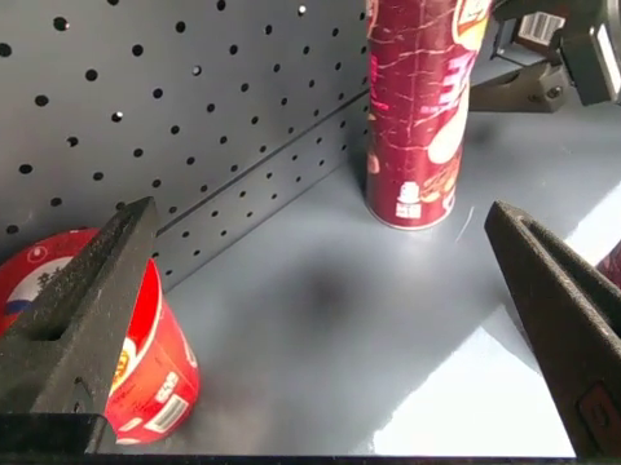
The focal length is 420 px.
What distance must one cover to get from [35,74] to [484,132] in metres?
0.326

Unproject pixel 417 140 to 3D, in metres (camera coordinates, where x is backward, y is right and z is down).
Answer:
(-0.240, 0.059, -0.051)

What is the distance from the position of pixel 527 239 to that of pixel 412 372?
6.16 inches

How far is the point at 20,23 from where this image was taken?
15.4 centimetres

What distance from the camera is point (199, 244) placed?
0.277 m

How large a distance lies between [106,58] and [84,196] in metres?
0.068

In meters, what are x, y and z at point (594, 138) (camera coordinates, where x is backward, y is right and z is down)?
(-0.360, 0.231, -0.076)

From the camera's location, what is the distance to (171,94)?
0.212 meters

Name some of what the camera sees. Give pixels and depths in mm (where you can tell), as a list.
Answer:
- back can (418, 116): 227 mm
- red cup (133, 348)

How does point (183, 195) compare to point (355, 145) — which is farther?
point (355, 145)

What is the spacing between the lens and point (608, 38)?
241 mm

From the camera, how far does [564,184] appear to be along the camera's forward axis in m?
0.329

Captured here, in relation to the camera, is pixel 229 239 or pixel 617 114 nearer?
pixel 229 239

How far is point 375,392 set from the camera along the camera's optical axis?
238 mm

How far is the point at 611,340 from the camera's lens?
0.267ft

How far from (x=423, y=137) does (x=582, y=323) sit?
0.166 meters

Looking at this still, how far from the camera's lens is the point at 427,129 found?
234 millimetres

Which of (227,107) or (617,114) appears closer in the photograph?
(227,107)
